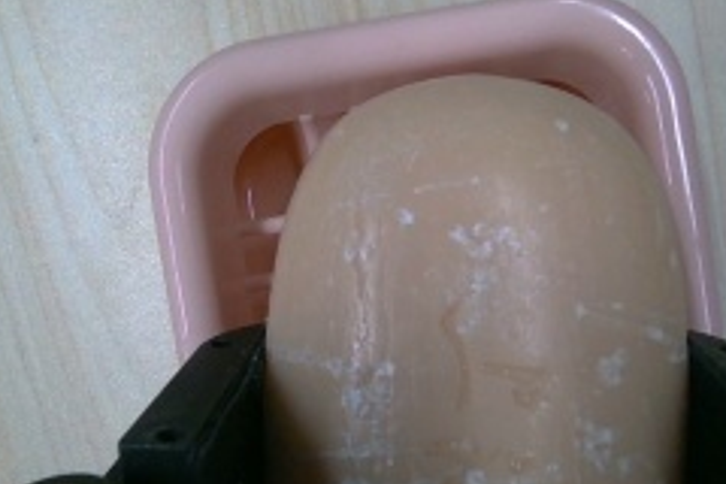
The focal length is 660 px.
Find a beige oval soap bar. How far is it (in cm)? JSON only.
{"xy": [479, 300], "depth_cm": 7.2}
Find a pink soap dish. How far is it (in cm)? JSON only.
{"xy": [267, 95], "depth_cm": 9.5}
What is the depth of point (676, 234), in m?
0.083
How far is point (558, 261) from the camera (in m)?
0.072
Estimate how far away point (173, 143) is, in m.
0.096
